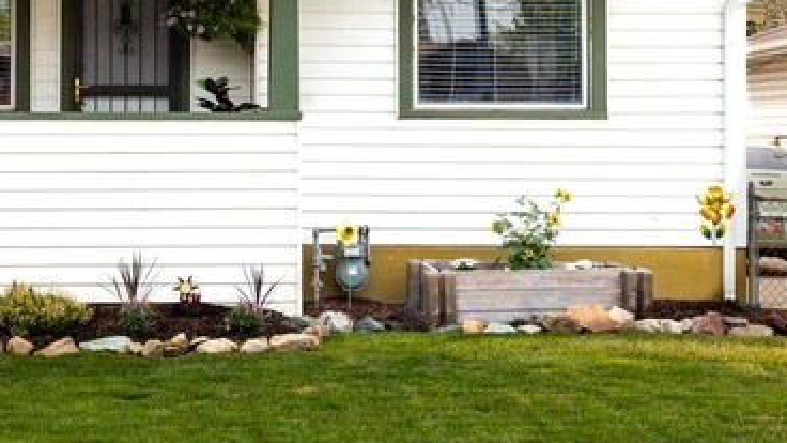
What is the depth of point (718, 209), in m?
10.379
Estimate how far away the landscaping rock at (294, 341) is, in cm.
850.8
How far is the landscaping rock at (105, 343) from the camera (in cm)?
852.7
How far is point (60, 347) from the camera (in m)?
8.438
